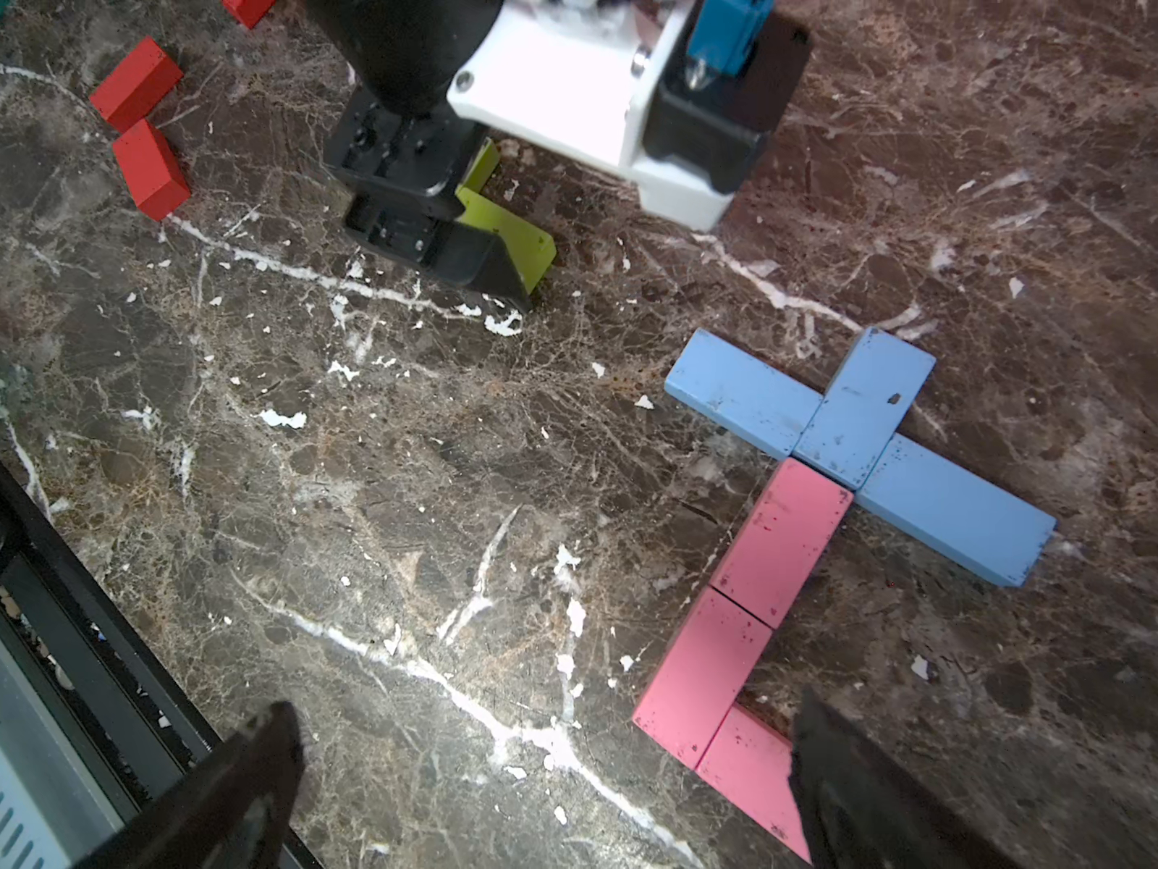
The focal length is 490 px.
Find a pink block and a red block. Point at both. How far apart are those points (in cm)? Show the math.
Pink block: at (768, 563), depth ≈ 19.8 cm
Red block: at (145, 74), depth ≈ 33.9 cm
Offset across the image ≈ 46.6 cm
Depth offset = 33.9 - 19.8 = 14.1 cm
Straight-line distance = √(offset across the image² + depth offset²) = √(46.6² + 14.1²) = 48.7 cm
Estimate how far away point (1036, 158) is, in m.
0.22
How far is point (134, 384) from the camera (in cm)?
30.8
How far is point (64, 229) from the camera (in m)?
0.35
